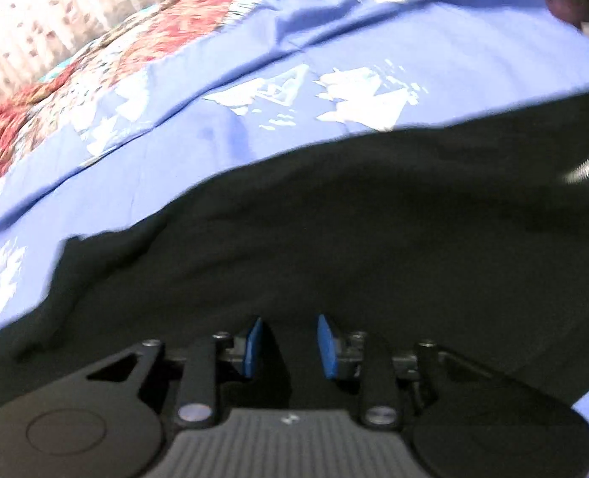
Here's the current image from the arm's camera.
1. What's the distance to the surface at <241, 122> from the camera position? No need to be exact. Write numbers in words.
thirty centimetres
2. Estimate the camera's range to the surface at <448, 431>. No need to be exact. Write numbers in words.
five centimetres
3. Is the surface at <390, 45> nearer to the point the photo was taken from than the surface at <88, 192>?
yes
